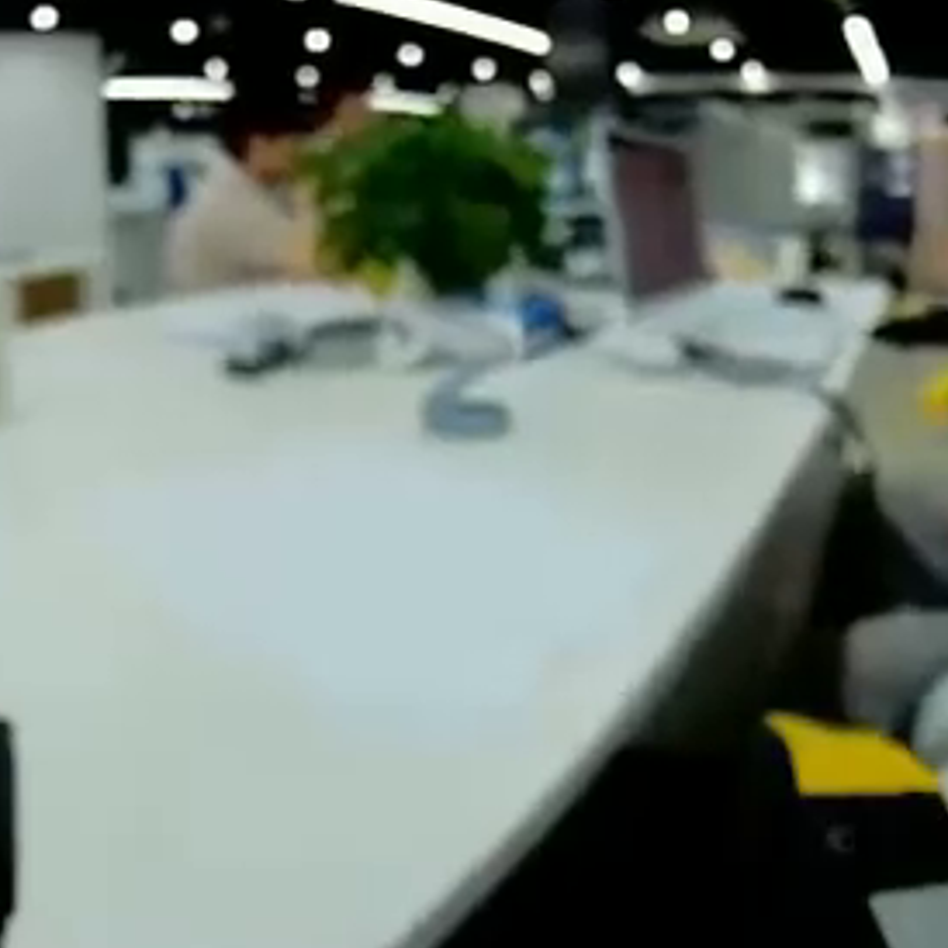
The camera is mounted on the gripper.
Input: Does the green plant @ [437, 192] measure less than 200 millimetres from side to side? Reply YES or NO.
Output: NO.
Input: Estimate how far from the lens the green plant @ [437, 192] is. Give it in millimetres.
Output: 795 millimetres.
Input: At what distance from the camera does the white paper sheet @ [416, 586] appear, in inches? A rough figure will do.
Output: 14 inches.
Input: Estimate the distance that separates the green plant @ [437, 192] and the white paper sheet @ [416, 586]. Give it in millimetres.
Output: 543 millimetres.
